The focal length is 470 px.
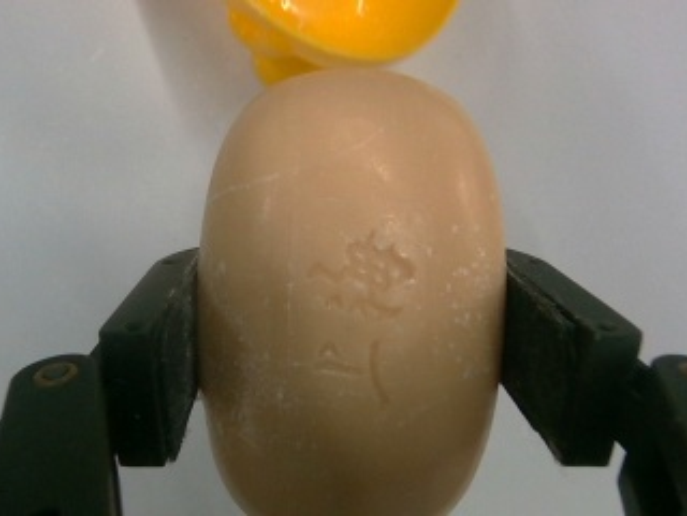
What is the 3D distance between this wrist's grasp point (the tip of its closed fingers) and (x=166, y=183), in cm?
7.7

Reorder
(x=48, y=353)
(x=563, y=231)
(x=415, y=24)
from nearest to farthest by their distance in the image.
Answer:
(x=415, y=24) < (x=48, y=353) < (x=563, y=231)

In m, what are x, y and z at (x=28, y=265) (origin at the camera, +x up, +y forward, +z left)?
(-0.002, 0.142, 0.102)

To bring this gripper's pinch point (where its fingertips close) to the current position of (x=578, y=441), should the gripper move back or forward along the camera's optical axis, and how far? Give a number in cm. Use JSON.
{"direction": "back", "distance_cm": 3.9}

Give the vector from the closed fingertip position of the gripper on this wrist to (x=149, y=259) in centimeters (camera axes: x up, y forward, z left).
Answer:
(0.8, 3.5, 6.4)

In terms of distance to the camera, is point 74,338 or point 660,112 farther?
point 660,112

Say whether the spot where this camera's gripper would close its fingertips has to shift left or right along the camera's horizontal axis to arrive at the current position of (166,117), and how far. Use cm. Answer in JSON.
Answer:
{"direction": "left", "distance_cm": 5.9}

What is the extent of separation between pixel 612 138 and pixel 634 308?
6.1 cm

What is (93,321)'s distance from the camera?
5.67 inches

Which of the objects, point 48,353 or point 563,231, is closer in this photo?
point 48,353

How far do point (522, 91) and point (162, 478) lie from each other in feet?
0.591

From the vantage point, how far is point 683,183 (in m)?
0.178

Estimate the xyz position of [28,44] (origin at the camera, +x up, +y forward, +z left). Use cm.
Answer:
(7.1, 14.7, 10.5)

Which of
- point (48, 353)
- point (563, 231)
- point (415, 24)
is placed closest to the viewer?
point (415, 24)

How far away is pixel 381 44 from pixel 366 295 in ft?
0.227

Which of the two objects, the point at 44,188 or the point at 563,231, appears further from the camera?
the point at 563,231

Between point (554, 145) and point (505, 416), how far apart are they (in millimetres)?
96

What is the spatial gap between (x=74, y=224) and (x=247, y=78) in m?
0.075

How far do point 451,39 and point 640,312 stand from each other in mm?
117

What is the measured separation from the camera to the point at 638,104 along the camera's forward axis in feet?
0.582

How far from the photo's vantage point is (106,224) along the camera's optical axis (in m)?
0.147

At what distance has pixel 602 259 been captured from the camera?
171mm

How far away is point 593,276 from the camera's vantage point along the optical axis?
17.0 centimetres

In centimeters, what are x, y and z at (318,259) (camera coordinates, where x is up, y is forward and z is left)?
(0.0, 7.1, 0.4)

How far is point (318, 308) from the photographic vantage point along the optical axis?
0.071 meters

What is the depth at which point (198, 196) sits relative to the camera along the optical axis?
0.497 feet

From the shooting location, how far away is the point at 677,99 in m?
0.180
